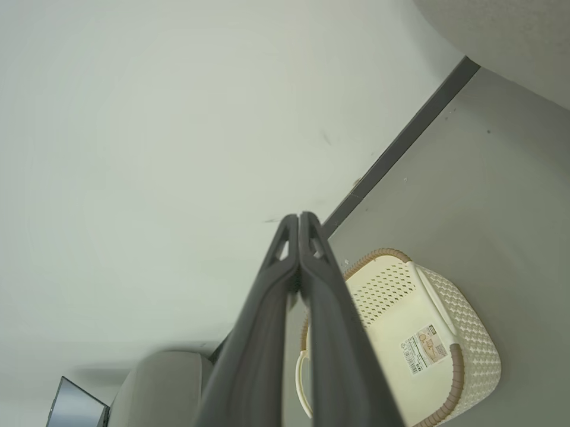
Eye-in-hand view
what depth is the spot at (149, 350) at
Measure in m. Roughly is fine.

1.09

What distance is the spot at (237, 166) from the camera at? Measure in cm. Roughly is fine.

59

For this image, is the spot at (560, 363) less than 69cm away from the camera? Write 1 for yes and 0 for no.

1

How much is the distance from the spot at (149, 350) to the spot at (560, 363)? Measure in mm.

1178

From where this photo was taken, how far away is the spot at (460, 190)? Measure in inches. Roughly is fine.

19

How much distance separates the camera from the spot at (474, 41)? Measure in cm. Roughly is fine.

32

